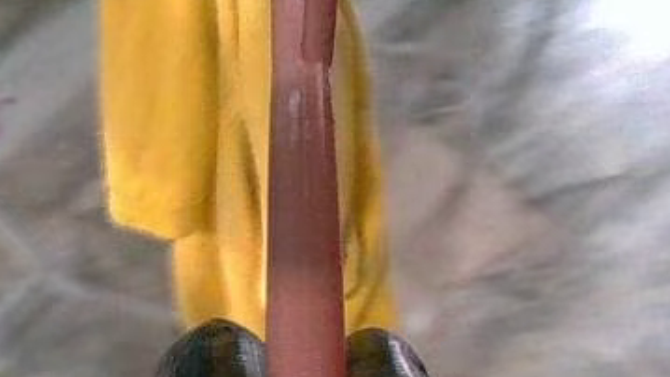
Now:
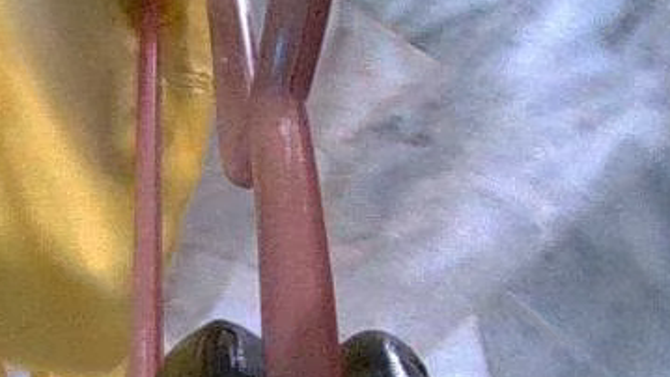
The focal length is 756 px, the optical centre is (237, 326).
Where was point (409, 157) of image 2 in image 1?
[517, 310]
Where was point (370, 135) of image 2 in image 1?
[480, 284]
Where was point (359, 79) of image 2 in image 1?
[475, 232]
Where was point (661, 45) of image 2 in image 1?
out of view
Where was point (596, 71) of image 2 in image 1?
out of view
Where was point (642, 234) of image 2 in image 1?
out of view
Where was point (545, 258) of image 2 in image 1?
out of view
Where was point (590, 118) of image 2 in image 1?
out of view
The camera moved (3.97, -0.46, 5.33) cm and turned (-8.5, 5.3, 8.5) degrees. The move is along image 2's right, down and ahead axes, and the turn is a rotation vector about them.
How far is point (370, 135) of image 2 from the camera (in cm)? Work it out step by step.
Match in image 1: (480, 284)
Lens distortion: small
With the camera's turn undone = (480, 284) rotated by (8.5, -5.3, -8.5) degrees = (392, 142)
Parallax in x = 392 - 370 = 22 px
Pixels from centre = 392 - 237 = 155 px
Depth = (focal length * move right - pixels from centre * move ahead) / parallax = (756 * 3.97 - 155 * 5.33) / 22 = (3001.32 - 826.15) / 22 = 2175.17 / 22 = 98.9 cm
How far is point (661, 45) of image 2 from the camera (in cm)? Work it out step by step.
Match in image 1: out of view, so can't triangulate
Estimated depth: about 93.5 cm
